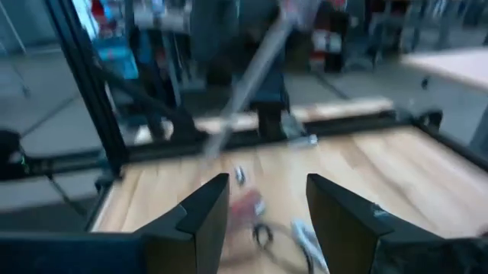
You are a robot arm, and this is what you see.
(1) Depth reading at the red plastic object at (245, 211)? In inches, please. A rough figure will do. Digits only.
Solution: 16
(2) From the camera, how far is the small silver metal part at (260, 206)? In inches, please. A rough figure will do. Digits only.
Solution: 17
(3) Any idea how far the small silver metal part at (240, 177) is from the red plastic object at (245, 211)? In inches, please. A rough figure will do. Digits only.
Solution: 4
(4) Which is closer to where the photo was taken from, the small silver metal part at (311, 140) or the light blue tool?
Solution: light blue tool
